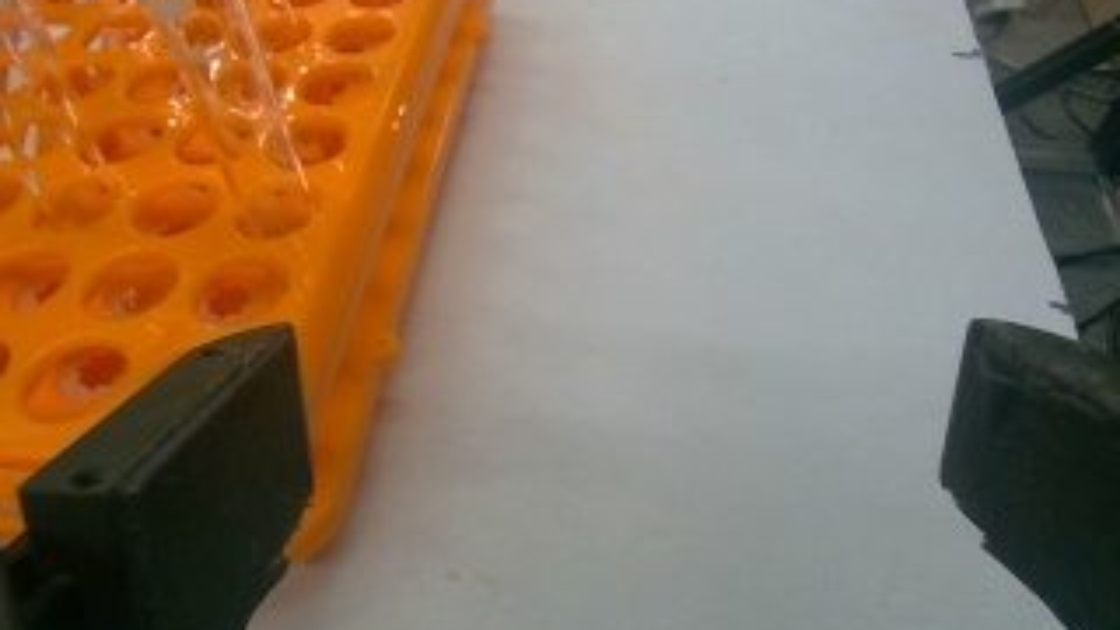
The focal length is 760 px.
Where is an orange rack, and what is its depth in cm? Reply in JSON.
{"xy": [8, 320], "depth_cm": 14.3}
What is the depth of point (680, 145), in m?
0.248
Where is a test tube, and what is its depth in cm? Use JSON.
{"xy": [204, 8], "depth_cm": 14.4}
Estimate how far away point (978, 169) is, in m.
0.234
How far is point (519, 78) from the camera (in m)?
0.273
